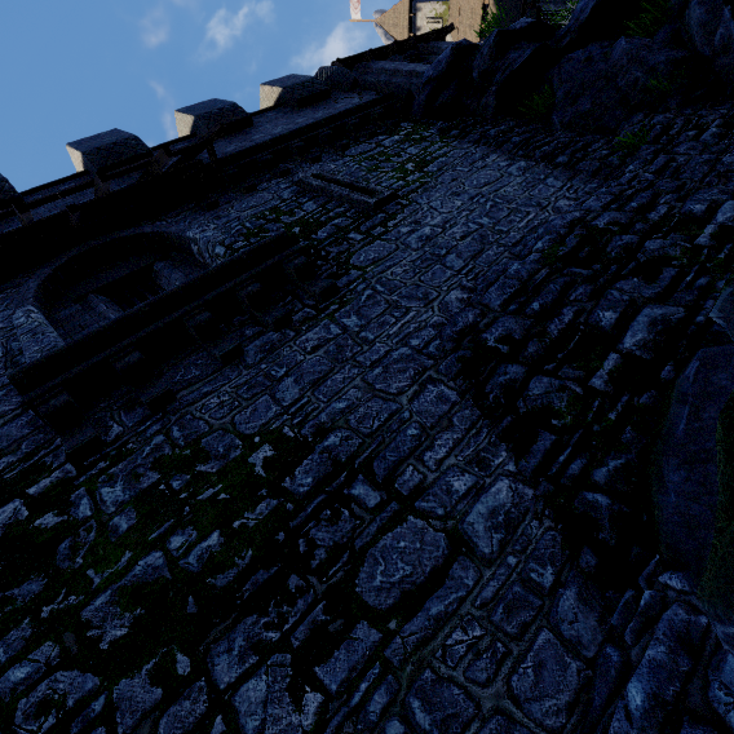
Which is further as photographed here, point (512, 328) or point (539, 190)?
point (539, 190)

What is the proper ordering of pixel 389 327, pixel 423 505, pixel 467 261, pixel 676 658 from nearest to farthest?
1. pixel 676 658
2. pixel 423 505
3. pixel 389 327
4. pixel 467 261

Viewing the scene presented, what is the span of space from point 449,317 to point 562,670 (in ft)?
13.0

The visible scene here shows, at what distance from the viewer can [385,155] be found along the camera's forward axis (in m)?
10.2

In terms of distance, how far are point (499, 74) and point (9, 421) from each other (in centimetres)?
1280

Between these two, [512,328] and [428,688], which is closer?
[428,688]

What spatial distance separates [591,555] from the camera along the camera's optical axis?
344 centimetres

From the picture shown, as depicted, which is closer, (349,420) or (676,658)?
(676,658)

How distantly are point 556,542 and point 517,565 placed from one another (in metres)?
0.41

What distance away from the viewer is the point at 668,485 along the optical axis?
3.28 m

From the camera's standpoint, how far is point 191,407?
4.90m

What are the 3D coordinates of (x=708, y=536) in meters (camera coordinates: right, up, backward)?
(2.36, -1.18, -2.96)

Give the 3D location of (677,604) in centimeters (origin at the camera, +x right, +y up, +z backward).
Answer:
(196, -150, -270)

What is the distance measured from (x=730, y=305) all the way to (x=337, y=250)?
5344 mm

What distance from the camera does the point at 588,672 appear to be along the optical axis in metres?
2.97

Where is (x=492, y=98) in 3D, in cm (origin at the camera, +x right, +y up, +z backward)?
(329, 705, -1100)

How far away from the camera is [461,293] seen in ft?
20.0

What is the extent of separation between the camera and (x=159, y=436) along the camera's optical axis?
4634 mm

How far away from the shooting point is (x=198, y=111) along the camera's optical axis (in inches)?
432

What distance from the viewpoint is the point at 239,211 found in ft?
28.2

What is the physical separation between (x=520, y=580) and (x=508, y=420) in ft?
5.13

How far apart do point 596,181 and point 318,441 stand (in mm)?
7721

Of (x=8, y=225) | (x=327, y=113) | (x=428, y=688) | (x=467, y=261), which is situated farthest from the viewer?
(x=327, y=113)
